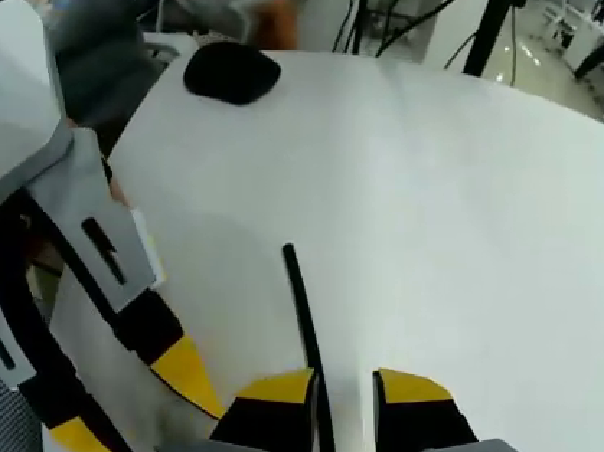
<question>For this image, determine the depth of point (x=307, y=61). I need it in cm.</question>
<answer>30.0</answer>
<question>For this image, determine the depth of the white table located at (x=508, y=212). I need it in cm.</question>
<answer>20.1</answer>
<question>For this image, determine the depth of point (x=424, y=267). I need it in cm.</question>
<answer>17.9</answer>
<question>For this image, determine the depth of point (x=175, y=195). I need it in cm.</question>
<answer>20.5</answer>
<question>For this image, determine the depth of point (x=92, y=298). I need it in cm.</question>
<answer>9.9</answer>
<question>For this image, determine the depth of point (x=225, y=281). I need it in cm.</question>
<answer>17.4</answer>
